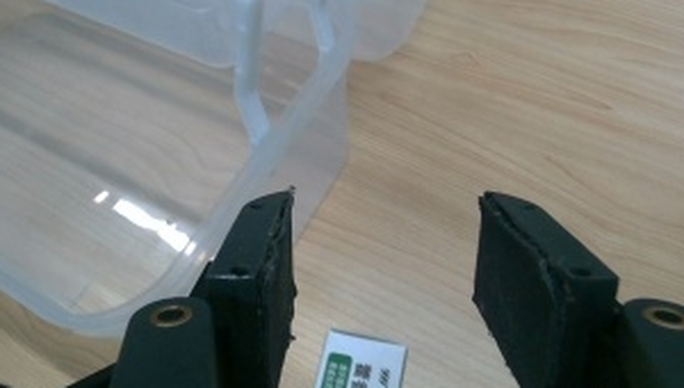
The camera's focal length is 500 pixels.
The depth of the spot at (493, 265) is 0.094 meters.
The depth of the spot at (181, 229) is 0.297 meters.
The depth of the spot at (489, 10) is 0.381 meters.
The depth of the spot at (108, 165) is 0.323 meters.
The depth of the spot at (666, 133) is 0.315 meters.
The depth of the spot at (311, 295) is 0.273 meters.
